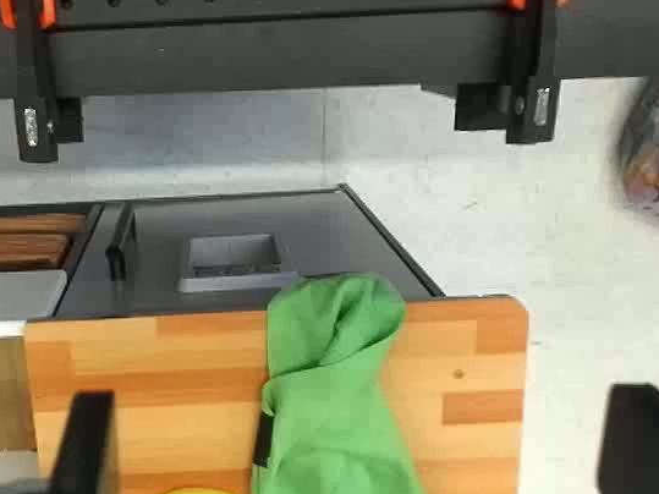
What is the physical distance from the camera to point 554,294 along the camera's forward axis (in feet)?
4.35

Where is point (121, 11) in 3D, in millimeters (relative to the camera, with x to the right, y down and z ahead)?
(-124, -140, 536)

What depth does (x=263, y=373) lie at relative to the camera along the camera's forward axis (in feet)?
2.29

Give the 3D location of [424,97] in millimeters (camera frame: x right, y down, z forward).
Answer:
(121, -195, 1228)

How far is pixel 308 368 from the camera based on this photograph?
2.231ft

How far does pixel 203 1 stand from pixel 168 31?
2.7 cm

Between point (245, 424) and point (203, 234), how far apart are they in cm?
31.0

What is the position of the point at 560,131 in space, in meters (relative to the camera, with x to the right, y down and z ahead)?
(0.302, -0.151, 1.264)

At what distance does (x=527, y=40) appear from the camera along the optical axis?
1.862ft

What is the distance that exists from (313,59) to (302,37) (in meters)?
0.01

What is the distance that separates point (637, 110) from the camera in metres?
1.27

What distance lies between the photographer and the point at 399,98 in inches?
48.17

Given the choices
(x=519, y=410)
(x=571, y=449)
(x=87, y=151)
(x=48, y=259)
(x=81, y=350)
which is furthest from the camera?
(x=571, y=449)

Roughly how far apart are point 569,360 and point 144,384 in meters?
0.83

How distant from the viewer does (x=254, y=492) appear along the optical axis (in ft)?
2.33

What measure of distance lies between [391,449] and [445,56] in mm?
307

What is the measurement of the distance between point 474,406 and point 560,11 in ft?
1.00

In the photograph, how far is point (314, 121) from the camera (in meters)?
1.22

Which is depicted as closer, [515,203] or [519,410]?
[519,410]

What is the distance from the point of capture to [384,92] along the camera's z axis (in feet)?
4.00

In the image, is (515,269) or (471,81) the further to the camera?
(515,269)

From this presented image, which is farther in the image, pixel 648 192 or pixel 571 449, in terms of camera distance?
pixel 571 449

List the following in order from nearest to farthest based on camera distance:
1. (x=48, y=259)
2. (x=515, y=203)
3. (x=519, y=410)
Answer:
(x=519, y=410) < (x=48, y=259) < (x=515, y=203)
